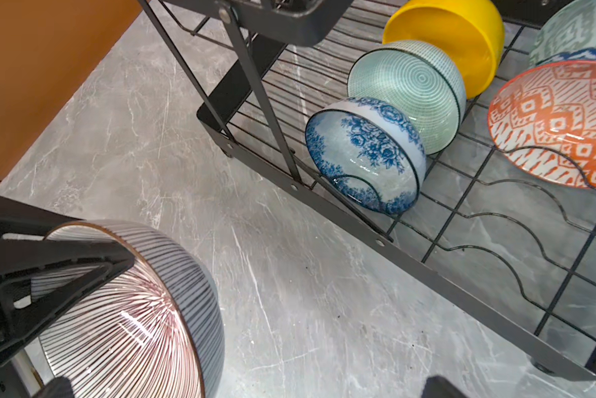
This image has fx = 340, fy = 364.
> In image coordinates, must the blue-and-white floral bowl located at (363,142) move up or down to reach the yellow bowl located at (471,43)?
up
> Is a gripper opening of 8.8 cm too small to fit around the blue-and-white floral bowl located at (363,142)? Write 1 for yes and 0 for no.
1
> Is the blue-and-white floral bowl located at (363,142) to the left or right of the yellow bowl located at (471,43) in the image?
left
